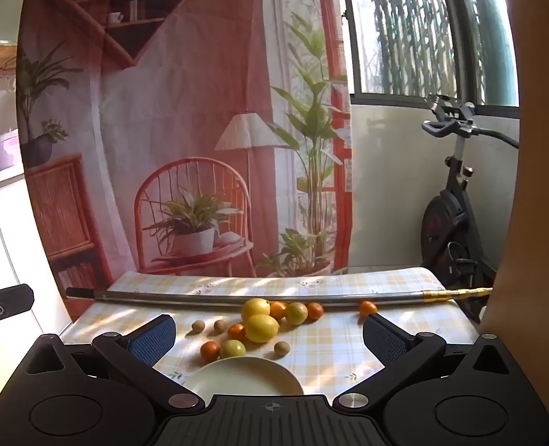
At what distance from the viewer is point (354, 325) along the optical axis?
0.548 meters

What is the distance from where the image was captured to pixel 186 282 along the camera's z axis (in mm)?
766

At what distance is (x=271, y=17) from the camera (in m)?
0.869

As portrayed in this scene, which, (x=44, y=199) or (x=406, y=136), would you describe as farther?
(x=406, y=136)

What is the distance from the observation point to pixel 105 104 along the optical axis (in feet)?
2.313

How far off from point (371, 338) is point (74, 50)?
39.13 inches

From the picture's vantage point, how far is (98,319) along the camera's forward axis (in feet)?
1.947

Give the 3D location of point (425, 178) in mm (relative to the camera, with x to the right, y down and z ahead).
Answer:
(874, -274, 1515)

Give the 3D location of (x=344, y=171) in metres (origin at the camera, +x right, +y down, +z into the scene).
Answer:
(0.298, -0.224, 1.203)

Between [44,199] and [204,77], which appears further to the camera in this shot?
[204,77]

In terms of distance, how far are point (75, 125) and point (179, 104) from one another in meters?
0.330

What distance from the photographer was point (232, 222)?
102.0cm

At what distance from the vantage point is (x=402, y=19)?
133.0 cm

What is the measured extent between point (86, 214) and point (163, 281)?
0.326 m

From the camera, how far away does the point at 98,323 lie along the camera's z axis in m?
0.578

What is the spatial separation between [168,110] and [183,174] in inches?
8.37

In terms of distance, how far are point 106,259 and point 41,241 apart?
23.7cm

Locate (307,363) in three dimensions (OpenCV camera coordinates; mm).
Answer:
(59, 243, 462)

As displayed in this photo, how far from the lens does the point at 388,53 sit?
4.717 ft

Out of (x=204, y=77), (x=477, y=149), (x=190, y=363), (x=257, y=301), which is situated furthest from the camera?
(x=477, y=149)

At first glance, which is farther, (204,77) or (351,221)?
(351,221)

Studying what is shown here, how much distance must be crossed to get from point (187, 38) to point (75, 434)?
0.992 meters

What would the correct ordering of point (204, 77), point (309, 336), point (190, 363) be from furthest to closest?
point (204, 77), point (309, 336), point (190, 363)
